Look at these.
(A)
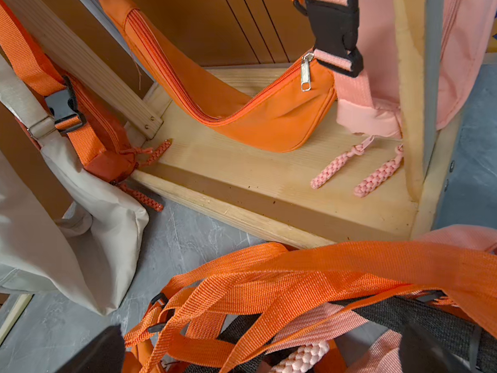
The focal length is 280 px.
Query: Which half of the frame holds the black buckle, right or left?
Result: right
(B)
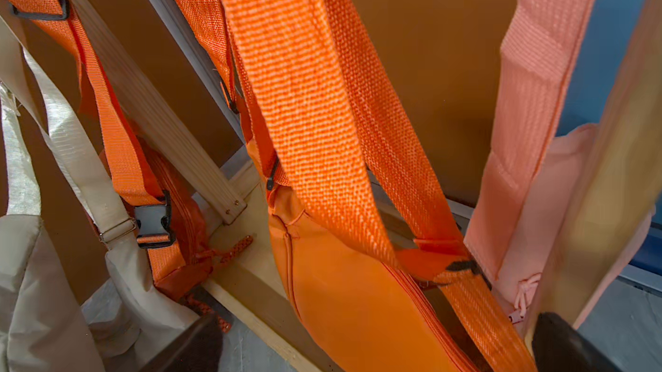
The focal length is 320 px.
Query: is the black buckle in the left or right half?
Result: left
